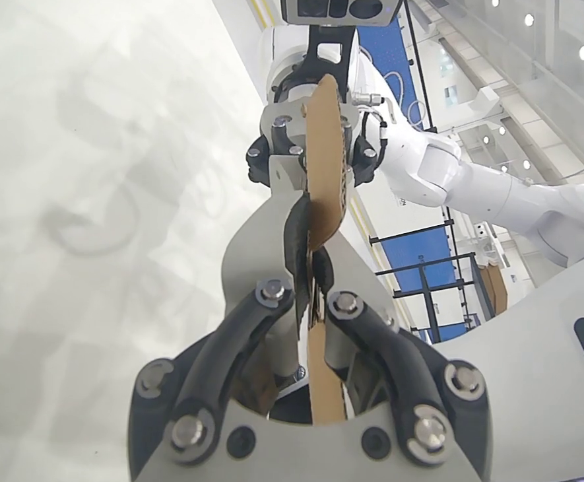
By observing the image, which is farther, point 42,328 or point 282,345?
point 42,328

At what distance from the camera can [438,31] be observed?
18.565ft

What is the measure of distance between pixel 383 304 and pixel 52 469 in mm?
237

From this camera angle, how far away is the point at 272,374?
0.090m

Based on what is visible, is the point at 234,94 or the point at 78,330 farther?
the point at 234,94

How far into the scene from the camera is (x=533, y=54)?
14.354ft

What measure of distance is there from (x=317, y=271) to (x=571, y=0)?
5617 mm

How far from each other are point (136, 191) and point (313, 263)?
0.832 ft

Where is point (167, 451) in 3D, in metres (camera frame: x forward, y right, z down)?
(0.058, -0.022, 0.037)

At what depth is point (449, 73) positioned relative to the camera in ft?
17.985

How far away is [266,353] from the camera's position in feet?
0.279

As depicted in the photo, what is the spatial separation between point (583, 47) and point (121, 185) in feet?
18.220

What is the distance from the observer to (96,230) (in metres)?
0.261

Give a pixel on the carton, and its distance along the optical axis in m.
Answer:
[325, 162], 0.120 m

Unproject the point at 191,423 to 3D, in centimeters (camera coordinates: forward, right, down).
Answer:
(6.1, -1.9, 3.4)

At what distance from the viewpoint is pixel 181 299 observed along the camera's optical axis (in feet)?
1.097

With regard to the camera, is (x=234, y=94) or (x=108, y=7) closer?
(x=108, y=7)

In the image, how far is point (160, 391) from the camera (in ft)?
0.240
